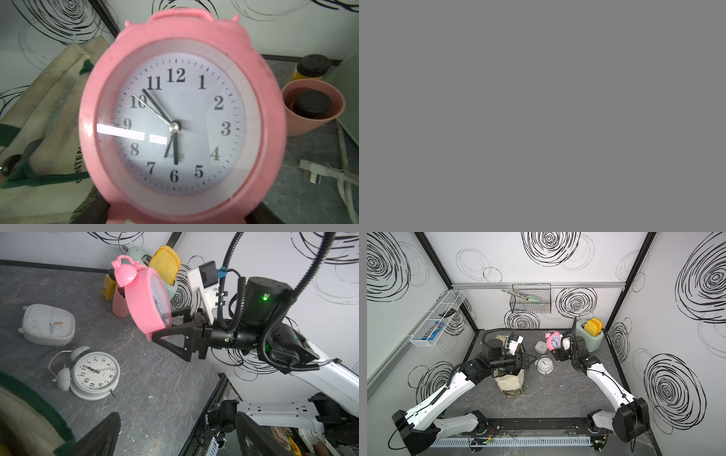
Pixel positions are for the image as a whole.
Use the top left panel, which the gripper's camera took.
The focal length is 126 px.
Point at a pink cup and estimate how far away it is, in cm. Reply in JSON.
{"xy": [305, 126], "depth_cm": 21.2}
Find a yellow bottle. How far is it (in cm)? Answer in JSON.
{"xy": [311, 68], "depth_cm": 23.0}
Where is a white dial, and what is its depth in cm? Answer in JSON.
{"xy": [196, 121], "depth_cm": 7.3}
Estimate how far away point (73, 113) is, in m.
0.21
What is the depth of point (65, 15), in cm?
53.8
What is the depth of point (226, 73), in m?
0.07
